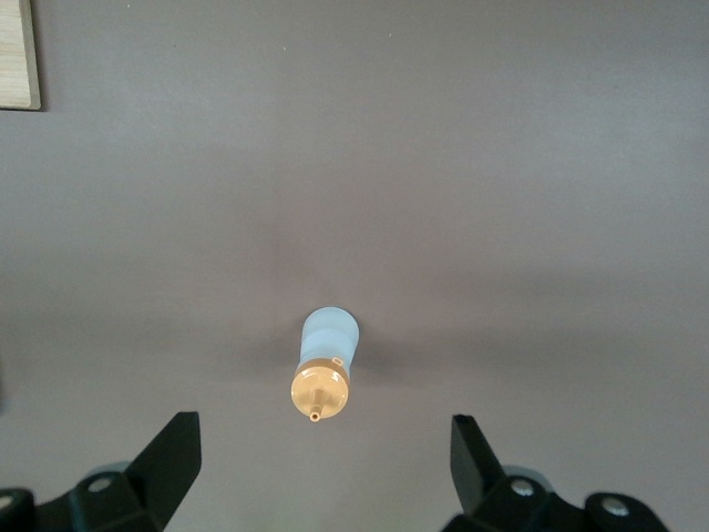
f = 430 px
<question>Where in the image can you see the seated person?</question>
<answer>seated person not visible</answer>
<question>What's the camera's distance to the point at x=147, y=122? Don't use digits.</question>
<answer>fifty centimetres</answer>
